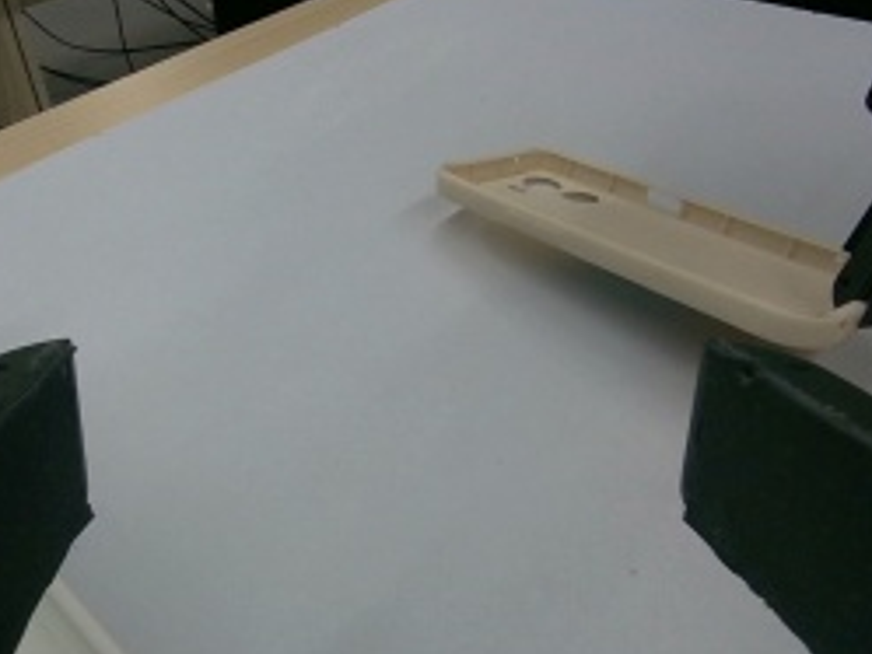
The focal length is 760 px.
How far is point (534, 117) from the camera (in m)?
0.420
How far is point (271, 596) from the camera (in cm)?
21.8
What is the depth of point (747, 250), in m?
0.294
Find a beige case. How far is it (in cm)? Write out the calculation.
Location: (737, 267)
Opposite edges: (440, 171), (860, 315)
Apparent size = sqrt((860 - 440)^2 + (315 - 171)^2) = 444 px
Actual size ≈ 17.0 cm
Depth = focal length * actual size / apparent size = 760 * 17.0 / 444 = 29.1 cm
